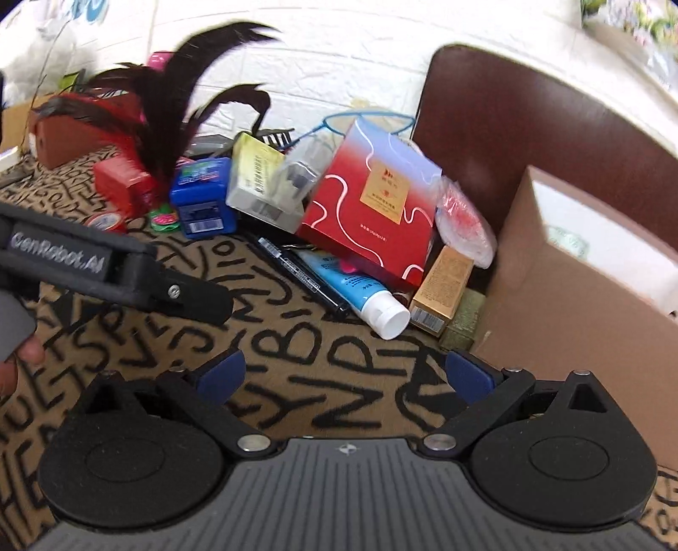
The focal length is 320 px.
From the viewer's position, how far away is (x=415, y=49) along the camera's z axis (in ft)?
1.053

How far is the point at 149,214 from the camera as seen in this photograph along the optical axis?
0.917 feet

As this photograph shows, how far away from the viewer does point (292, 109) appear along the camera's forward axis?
1.417ft

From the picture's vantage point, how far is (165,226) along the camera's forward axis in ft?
0.858

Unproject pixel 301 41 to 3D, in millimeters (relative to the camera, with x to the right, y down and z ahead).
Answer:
(-69, -362, 372)

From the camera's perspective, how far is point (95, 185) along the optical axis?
0.988 feet

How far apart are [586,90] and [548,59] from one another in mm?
60

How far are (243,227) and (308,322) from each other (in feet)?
0.393

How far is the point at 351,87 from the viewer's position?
382mm

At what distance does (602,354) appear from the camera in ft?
0.447

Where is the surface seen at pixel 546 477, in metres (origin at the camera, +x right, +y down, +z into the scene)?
(0.037, 0.037, 0.042)

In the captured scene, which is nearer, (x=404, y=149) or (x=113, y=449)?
(x=113, y=449)

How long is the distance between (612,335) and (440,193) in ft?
0.608

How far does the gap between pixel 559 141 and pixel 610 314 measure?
0.267 meters

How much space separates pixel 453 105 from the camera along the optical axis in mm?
327

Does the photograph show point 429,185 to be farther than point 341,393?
Yes

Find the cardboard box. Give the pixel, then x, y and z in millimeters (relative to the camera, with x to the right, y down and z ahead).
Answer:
[571, 271], at (112, -5, 130)

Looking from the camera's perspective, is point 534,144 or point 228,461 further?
point 534,144
